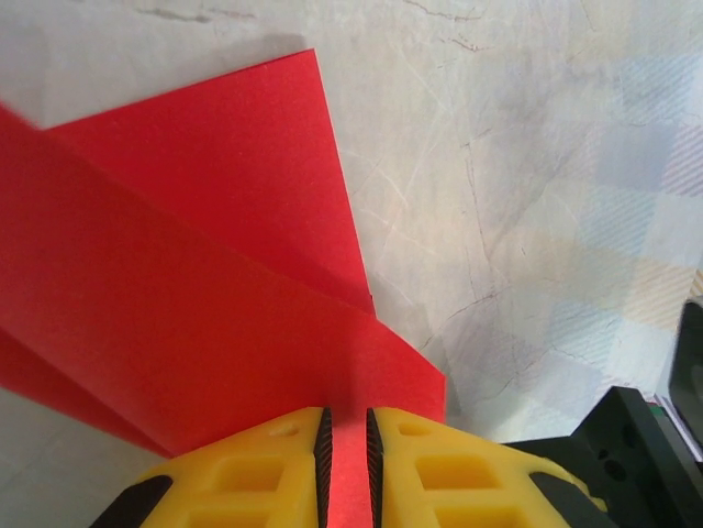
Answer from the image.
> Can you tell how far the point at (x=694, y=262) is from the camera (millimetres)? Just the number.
460
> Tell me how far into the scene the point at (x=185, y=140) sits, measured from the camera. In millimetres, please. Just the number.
66
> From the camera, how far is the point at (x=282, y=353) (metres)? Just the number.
0.088
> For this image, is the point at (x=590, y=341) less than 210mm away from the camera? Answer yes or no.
No
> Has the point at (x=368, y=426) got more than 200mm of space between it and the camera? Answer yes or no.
No
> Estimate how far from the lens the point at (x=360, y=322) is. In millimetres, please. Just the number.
102
